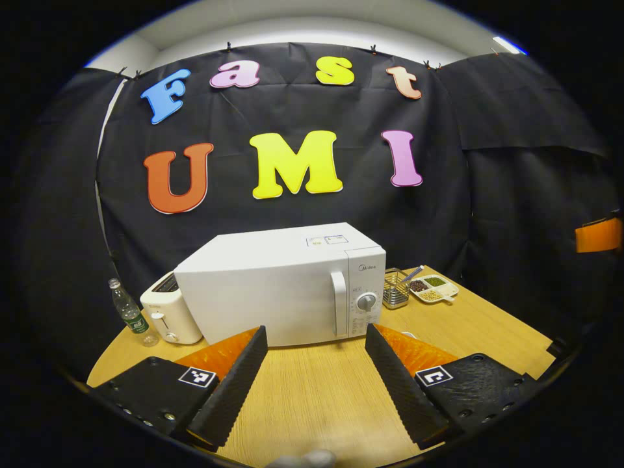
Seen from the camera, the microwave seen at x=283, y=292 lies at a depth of 341 mm.
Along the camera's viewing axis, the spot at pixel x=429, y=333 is 371 mm out.
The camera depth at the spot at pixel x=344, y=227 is 541 mm.
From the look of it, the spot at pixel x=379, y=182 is 762 mm from the camera.
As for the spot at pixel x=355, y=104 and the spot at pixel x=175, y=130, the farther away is the spot at pixel x=355, y=104.
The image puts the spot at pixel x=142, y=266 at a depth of 649 mm.
